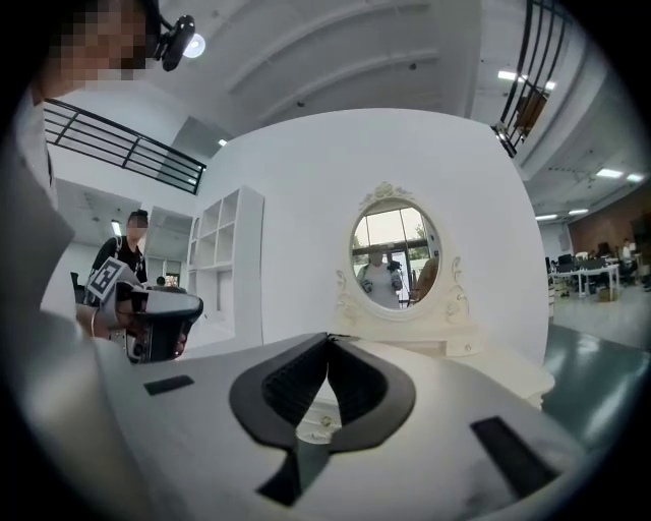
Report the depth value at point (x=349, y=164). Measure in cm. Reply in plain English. The distance from the camera to point (x=349, y=164) is 90.5 cm.
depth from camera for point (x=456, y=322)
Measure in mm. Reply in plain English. Along the camera's viewing axis, point (x=456, y=322) is 544 mm out.
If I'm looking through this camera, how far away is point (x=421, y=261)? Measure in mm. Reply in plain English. Point (x=421, y=261) appears at a camera distance of 685 mm.
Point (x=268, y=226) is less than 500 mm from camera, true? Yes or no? no
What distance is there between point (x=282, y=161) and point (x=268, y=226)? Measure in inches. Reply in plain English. Between point (x=282, y=161) and point (x=268, y=226), the distance is 25.0 in.
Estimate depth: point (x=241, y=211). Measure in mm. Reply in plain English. The camera is separated from point (x=241, y=211) by 1064 mm.
